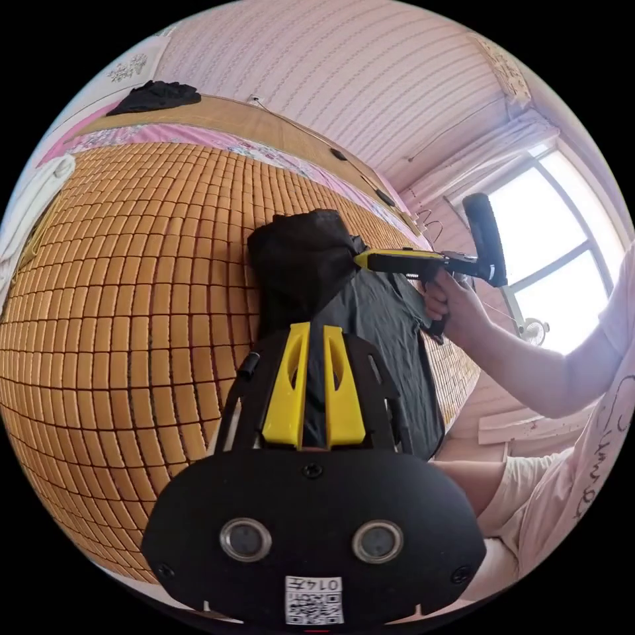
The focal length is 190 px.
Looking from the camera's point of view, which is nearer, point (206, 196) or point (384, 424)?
point (384, 424)

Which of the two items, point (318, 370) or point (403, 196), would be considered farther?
point (403, 196)

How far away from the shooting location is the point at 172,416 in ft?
0.43

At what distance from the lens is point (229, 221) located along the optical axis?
24.8 centimetres

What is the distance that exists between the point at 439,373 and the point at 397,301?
0.26m

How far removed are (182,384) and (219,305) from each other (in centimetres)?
9.8

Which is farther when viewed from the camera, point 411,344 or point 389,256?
point 411,344

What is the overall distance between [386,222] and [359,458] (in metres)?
0.86

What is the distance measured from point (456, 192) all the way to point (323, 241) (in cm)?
204.1

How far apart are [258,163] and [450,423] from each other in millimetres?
919

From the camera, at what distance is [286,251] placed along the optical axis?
211 mm

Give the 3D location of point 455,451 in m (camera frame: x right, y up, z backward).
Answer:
(1.236, -1.161, -1.176)

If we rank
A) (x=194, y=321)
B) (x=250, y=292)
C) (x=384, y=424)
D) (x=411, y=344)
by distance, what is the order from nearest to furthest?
(x=384, y=424) → (x=194, y=321) → (x=250, y=292) → (x=411, y=344)

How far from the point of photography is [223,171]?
0.931ft

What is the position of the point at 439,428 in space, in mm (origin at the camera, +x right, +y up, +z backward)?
(310, -272, -376)

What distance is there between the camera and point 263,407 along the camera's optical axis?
68 millimetres

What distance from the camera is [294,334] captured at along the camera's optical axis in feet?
0.36

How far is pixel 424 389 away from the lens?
0.39m

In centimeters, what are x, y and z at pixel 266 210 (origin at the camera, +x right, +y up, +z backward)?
(-10.1, 21.4, -30.7)

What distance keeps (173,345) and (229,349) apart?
61mm

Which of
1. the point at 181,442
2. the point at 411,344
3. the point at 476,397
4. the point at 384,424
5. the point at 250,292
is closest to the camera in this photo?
the point at 384,424

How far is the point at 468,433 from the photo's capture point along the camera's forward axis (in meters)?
1.21

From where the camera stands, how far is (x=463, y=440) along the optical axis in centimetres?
122.9
